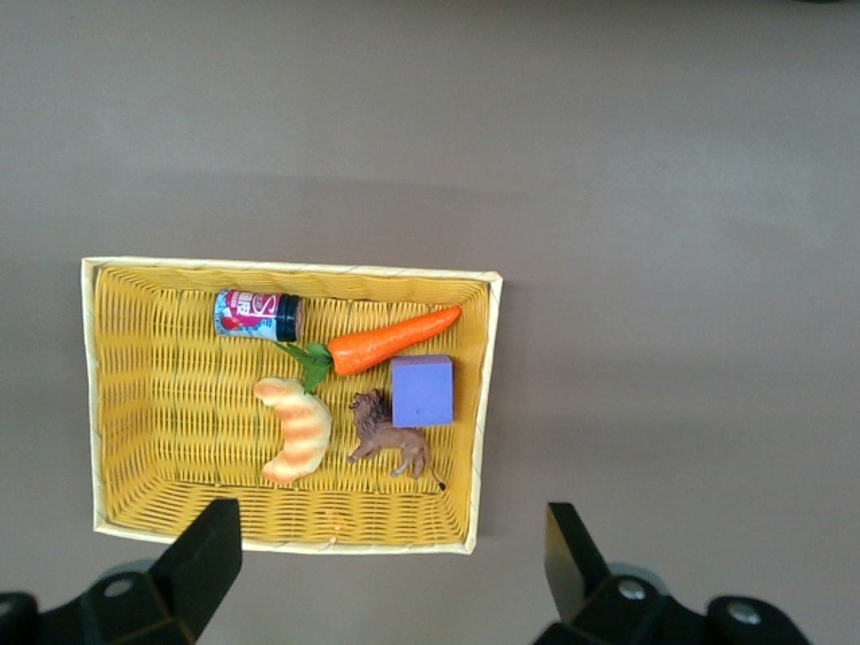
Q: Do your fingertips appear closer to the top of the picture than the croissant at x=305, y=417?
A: No.
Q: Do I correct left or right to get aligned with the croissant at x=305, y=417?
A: Left, that's it.
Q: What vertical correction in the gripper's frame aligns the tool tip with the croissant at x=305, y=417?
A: The gripper should go 7.8 centimeters down.
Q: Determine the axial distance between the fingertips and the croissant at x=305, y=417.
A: Roughly 36.3 centimeters.
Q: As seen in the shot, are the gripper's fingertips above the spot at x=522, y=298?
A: No.
